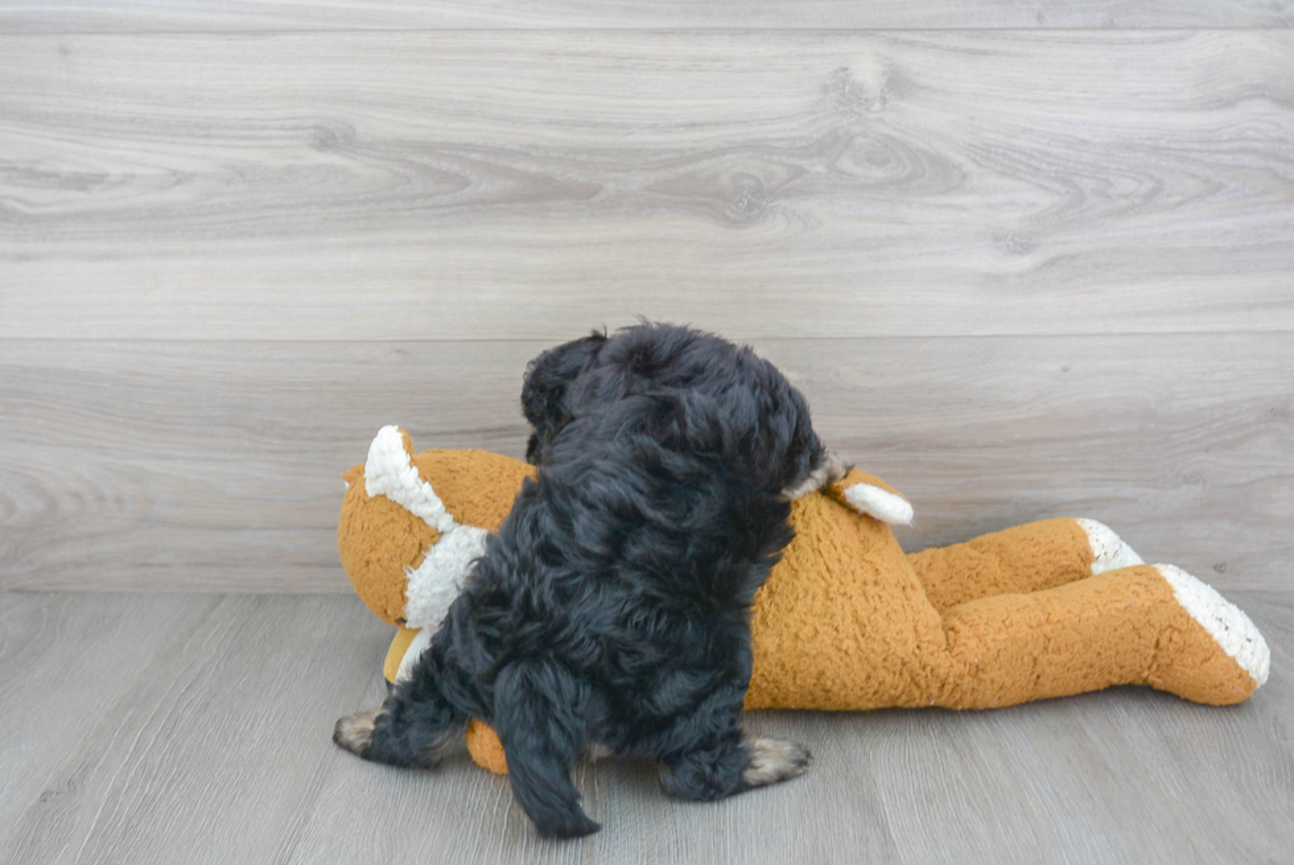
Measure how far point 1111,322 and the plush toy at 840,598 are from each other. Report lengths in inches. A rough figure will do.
roughly 13 inches

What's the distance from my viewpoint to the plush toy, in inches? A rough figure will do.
roughly 29 inches

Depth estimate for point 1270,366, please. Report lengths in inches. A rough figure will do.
roughly 35 inches

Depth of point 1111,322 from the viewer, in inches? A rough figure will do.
roughly 35 inches

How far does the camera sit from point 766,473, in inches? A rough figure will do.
roughly 27 inches

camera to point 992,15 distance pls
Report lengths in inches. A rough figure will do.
roughly 33 inches

